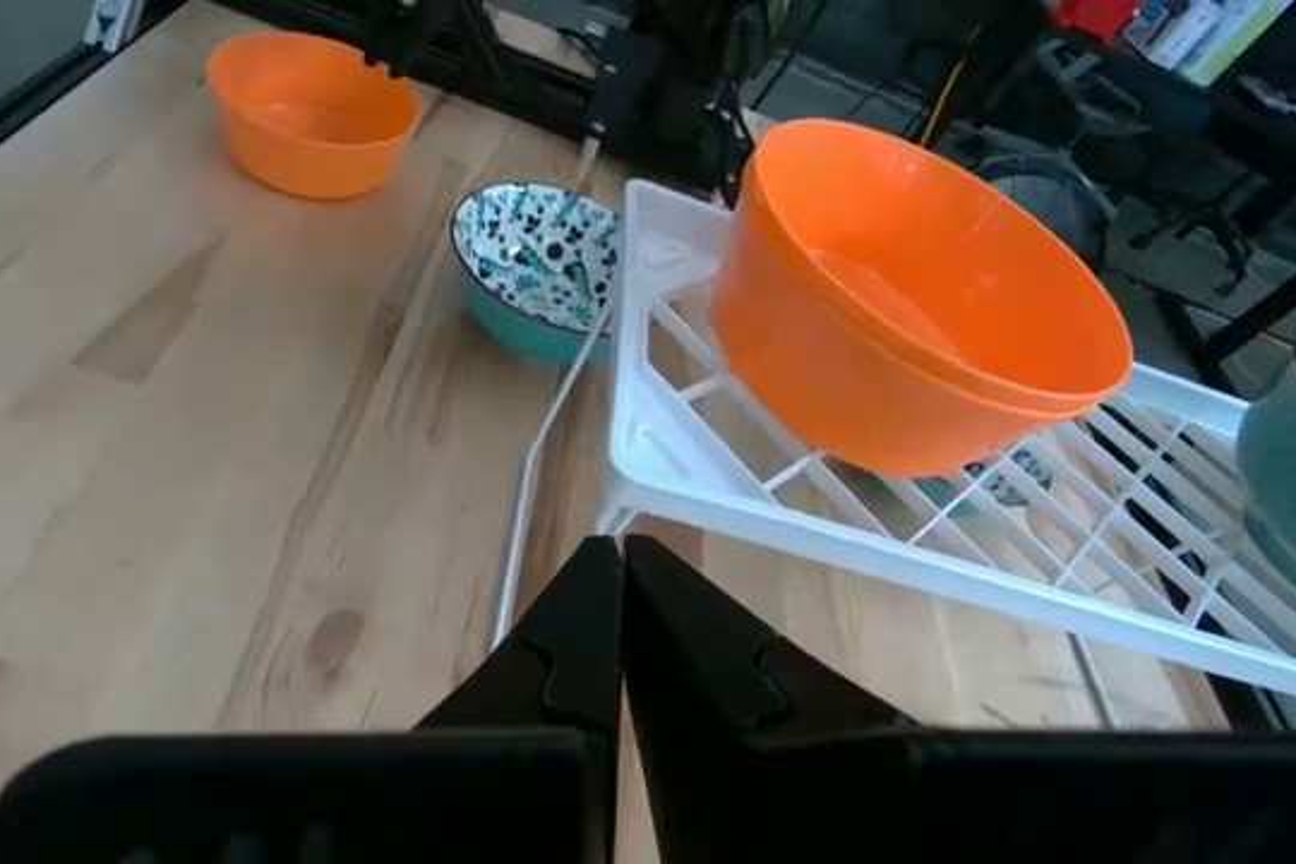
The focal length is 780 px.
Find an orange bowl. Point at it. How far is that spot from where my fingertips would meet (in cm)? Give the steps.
Where the fingertips would meet: pixel (627, 568), depth ≈ 10.9 cm
Orange bowl: pixel (934, 368), depth ≈ 18.6 cm
Ahead = object depth − fingertip depth = 18.6 − 10.9 = 7.7 cm
Right of the fingertips ≈ 8.1 cm
Down from the fingertips ≈ -3.5 cm
Distance = √(ahead² + right² + down²) = √(7.7² + 8.1² + (-3.5)²) = 11.7 cm
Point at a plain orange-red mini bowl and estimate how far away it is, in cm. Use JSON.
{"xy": [315, 106], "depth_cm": 50.5}
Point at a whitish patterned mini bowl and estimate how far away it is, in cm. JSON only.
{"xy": [534, 236], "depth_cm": 45.4}
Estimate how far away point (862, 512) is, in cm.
21.1
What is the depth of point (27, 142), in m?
0.417
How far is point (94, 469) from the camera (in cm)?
31.2
